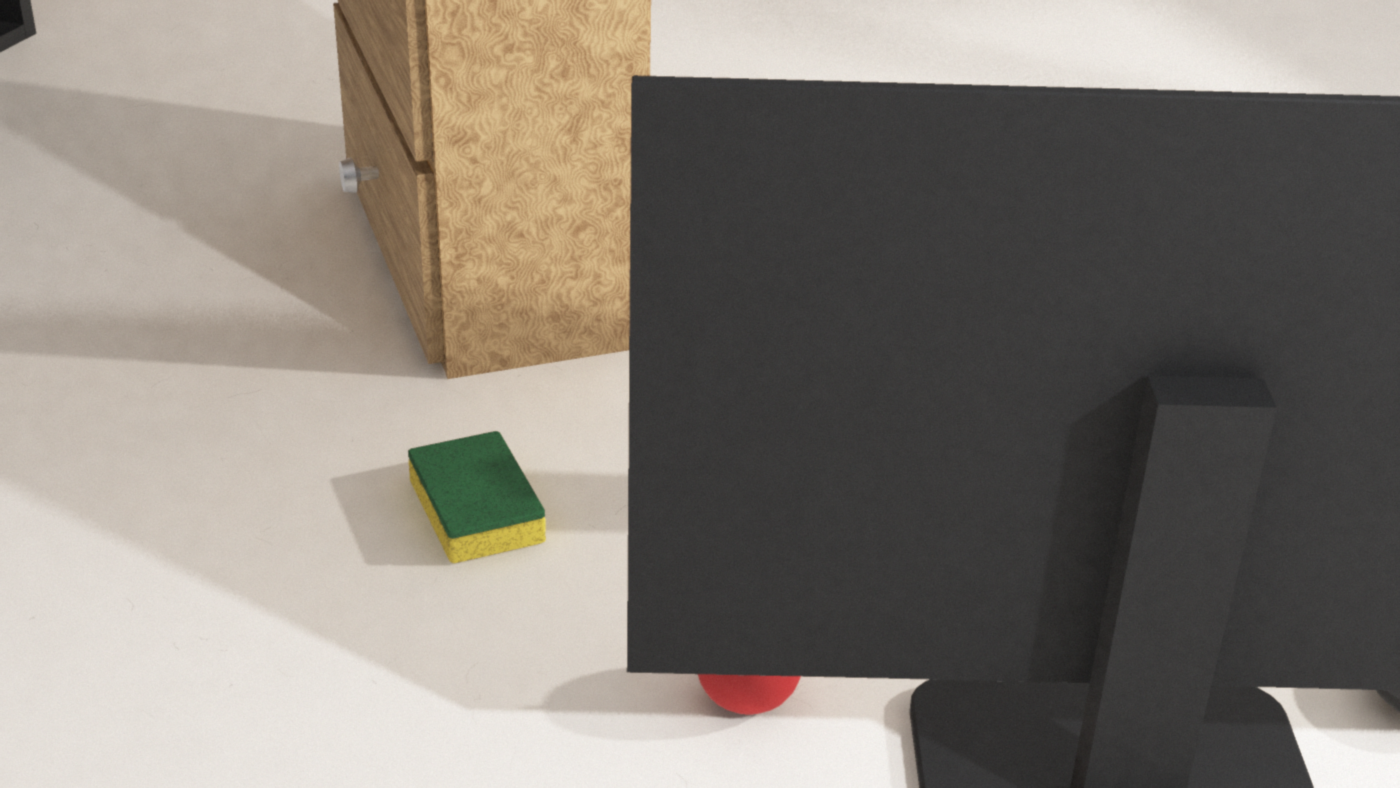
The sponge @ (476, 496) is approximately 0.2 feet in width.
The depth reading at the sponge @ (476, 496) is 4.0 feet.
